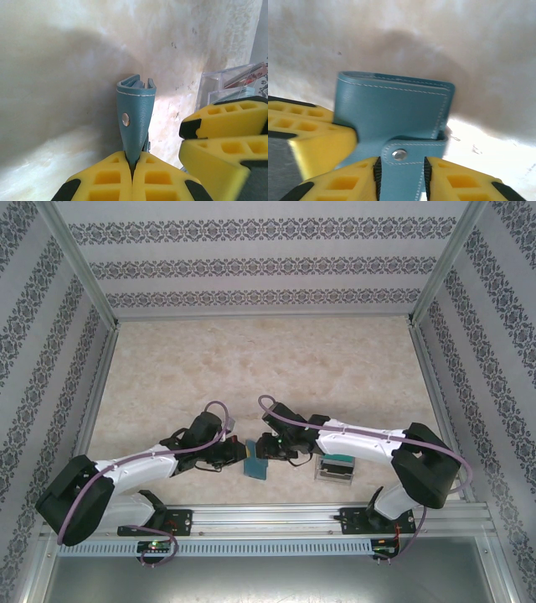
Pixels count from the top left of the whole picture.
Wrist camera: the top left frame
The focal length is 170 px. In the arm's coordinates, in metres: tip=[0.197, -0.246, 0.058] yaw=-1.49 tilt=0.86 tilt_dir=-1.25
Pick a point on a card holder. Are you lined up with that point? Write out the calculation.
Card holder: at (135, 117)
Spot straight below the gripper: (86, 136)
Error right in the picture ~ -0.004 m
Error up in the picture ~ 0.029 m
Picture right, in the arm's axes = (cos(yaw), sin(yaw)) = (cos(-1.49), sin(-1.49)) = (0.081, -0.997)
Picture up, in the arm's axes = (-sin(yaw), cos(yaw)) = (0.997, 0.081)
Move = error right * picture right + error up * picture up = -0.004 * (0.081, -0.997) + 0.029 * (0.997, 0.081) = (0.029, 0.006) m
Goal = tip + move = (0.197, -0.246) + (0.029, 0.006) = (0.226, -0.240) m
Distance to move = sqrt(0.029**2 + 0.006**2) = 0.030 m
Lined up (within 0.02 m)? 0.030 >= 0.02, so no
